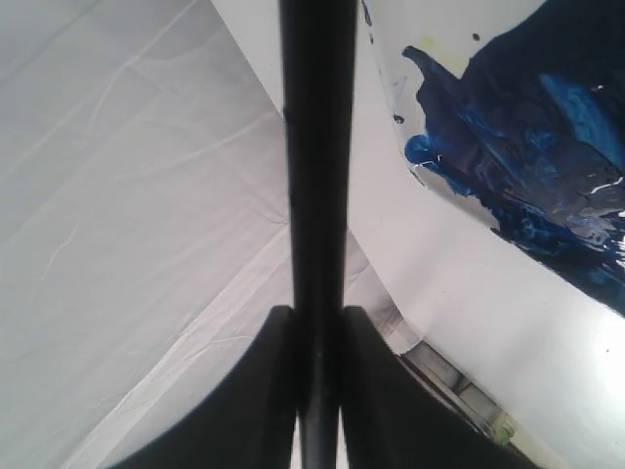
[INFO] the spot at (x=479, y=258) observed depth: 37.1cm.
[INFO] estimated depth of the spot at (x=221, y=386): 8.1cm.
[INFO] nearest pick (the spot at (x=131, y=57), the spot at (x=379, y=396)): The spot at (x=379, y=396).
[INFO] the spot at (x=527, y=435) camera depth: 84.7cm.
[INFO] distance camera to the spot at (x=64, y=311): 55.4cm.
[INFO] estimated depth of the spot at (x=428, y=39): 21.0cm.
